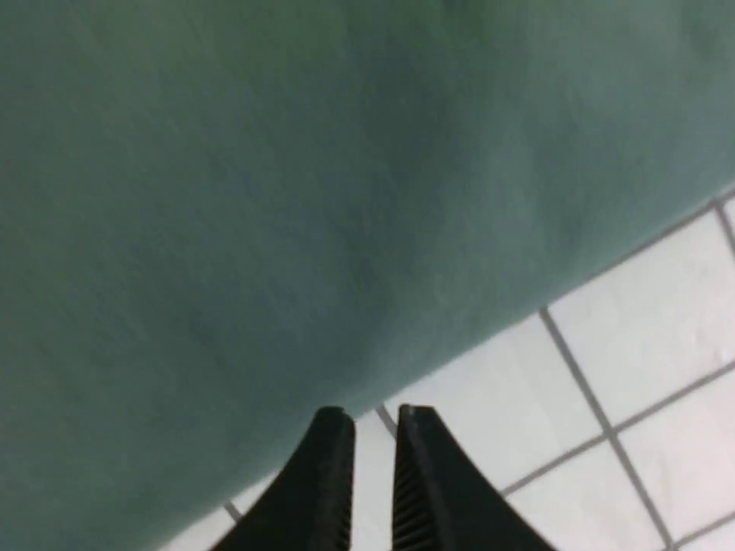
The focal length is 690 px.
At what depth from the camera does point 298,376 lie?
0.164 metres

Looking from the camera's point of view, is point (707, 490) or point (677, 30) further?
point (707, 490)

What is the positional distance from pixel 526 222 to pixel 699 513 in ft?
0.307

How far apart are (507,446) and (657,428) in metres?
0.038

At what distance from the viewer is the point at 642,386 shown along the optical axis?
171 mm

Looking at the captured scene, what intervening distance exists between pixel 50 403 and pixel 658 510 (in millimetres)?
155

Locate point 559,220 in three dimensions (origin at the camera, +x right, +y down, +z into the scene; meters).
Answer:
(0.043, -0.012, 0.157)

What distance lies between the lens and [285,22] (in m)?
0.142

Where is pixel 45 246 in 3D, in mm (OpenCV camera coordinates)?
(-71, -6, 153)

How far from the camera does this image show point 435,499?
0.276 feet

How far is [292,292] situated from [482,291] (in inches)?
1.73

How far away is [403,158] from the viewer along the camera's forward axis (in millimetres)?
152

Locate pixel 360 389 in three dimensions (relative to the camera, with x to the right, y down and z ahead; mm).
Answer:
(-2, 27, 166)

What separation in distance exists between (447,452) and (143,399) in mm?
93

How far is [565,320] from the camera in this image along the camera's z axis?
0.543 ft

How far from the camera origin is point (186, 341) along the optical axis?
0.161 meters

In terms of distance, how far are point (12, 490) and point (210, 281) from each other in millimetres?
72

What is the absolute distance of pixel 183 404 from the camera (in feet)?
0.540

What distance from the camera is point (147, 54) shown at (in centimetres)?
14.3
